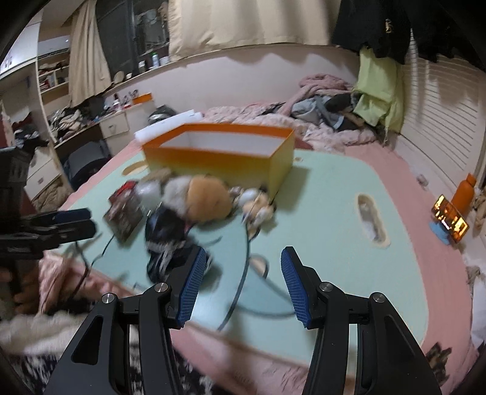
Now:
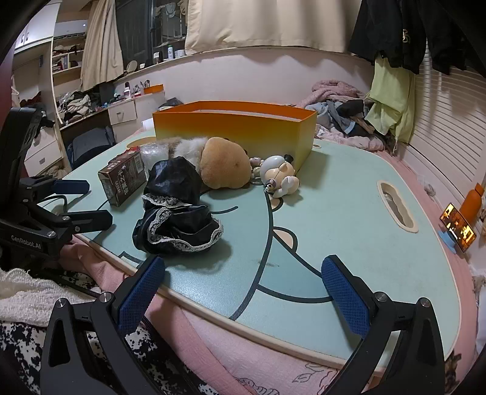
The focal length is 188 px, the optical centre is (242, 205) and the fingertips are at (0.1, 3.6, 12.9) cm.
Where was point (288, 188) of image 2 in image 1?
[261, 221]
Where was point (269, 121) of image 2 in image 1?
[243, 157]
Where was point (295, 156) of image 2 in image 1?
[269, 186]
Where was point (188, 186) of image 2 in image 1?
[179, 229]
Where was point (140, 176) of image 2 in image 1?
[138, 211]
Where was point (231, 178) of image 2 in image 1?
[214, 214]
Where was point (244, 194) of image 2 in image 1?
[226, 226]
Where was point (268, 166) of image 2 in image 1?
[244, 199]
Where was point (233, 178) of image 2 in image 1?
[215, 214]
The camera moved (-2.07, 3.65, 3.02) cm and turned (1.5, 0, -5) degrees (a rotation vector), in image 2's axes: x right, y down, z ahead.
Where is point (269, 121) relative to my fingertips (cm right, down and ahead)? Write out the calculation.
In image 1: (243, 157)
Lens distortion: too large to triangulate
Estimated depth ≈ 18.6 cm
Right of the camera ≈ 2.9 cm
Down from the camera ≈ -9.0 cm
Offset = (right, down, depth) − fingertips = (2.9, -9.0, 18.6) − (0.1, 3.6, 12.9) = (2.8, -12.6, 5.7) cm
Between the fingers? no
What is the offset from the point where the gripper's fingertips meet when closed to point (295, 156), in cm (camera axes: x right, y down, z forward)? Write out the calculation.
In image 1: (269, 186)
Lens distortion: small
Without the rotation = (269, 186) rotated by (-1.5, 0, 5) degrees = (270, 193)
Shift in y = 193 − 156 = 37 px
Pixels from centre = 193 − 205 = -12 px
Depth = (focal length × move down − pixels from centre × move ahead) / shift = (188 × 3.65 − (-12) × 3.02) / 37 = (686.2 − (-36.24)) / 37 = 722.44 / 37 = 19.5 cm
Right of the camera ≈ 5.8 cm
Down from the camera ≈ -5.4 cm
Offset = (right, down, depth) − fingertips = (5.8, -5.4, 19.5) − (0.1, 3.6, 12.9) = (5.7, -9.0, 6.6) cm
Between the fingers? no
